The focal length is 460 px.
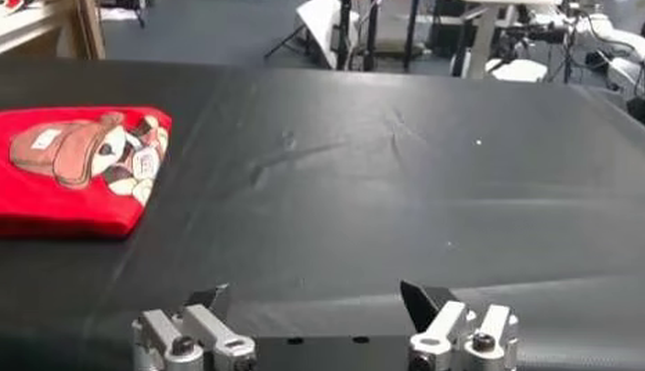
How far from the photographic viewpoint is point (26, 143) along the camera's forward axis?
428mm

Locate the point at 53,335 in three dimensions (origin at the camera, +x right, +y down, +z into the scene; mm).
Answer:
(-177, 99, 288)

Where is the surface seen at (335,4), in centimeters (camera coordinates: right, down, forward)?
(9.6, -139.3, 352.1)

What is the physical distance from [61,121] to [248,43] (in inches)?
142.25

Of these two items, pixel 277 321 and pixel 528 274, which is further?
pixel 528 274

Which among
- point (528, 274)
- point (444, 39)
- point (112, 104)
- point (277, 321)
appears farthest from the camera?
point (444, 39)

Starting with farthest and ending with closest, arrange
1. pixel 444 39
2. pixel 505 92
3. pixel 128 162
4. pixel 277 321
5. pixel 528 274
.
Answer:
pixel 444 39, pixel 505 92, pixel 128 162, pixel 528 274, pixel 277 321

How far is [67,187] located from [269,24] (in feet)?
14.380

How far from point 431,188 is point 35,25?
110.6 cm

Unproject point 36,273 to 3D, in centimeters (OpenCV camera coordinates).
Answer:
(-21.8, 6.7, 33.3)

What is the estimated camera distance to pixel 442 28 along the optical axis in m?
3.869

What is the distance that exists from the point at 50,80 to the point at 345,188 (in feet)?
1.678

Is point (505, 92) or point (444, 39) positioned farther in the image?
point (444, 39)

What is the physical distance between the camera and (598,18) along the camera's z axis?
1.490 m

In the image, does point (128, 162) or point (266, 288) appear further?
point (128, 162)

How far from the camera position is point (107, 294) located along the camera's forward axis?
322 millimetres

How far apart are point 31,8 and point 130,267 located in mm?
1077

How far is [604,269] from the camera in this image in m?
0.385

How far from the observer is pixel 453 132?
1.960 feet

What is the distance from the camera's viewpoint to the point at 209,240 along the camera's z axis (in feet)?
1.258

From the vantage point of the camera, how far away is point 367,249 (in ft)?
1.271

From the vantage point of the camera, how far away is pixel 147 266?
350 mm

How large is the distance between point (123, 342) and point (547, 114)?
2.046 feet
